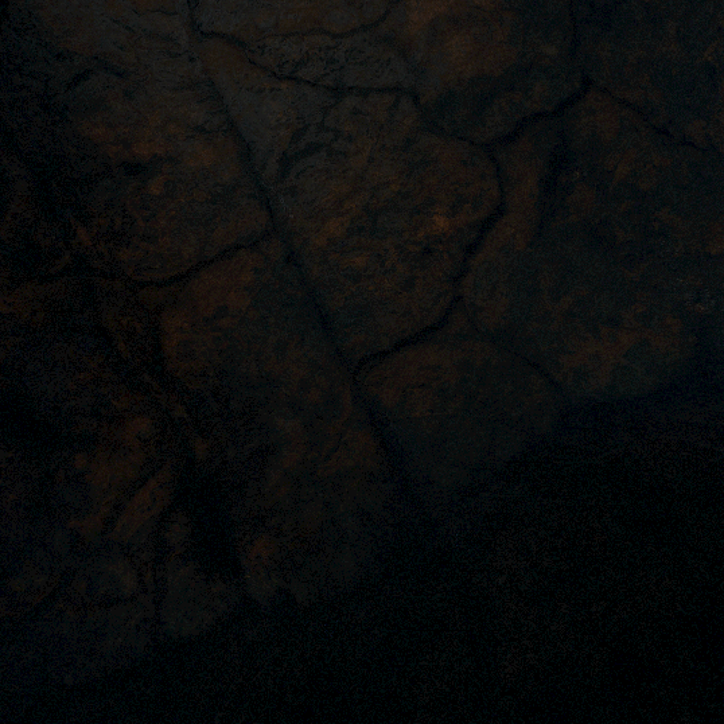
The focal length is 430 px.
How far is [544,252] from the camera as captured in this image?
12.0 ft

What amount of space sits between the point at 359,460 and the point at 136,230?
238 centimetres

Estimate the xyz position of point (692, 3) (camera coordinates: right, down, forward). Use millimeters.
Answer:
(3105, -3366, 3722)

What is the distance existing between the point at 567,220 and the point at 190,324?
130 inches

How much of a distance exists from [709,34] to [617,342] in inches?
130

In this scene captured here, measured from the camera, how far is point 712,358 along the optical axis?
336 centimetres

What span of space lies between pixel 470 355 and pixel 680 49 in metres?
3.76

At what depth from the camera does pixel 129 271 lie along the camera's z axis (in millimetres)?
3231

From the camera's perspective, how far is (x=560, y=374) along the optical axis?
3.43m

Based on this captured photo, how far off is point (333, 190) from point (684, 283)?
9.99ft

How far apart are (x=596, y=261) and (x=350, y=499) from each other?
9.57ft

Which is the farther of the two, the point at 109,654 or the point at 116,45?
the point at 109,654

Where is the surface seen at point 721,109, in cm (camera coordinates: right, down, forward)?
(368, -258, 411)

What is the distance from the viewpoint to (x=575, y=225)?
3.72 metres

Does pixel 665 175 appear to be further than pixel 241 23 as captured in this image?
Yes

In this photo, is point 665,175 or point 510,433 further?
point 665,175

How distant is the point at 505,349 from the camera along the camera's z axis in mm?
3415

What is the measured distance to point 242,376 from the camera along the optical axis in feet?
11.0

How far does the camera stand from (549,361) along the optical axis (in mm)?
3480

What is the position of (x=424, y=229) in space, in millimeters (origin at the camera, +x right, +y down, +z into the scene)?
(506, -1063, 3359)

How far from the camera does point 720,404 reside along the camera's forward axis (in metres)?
2.81
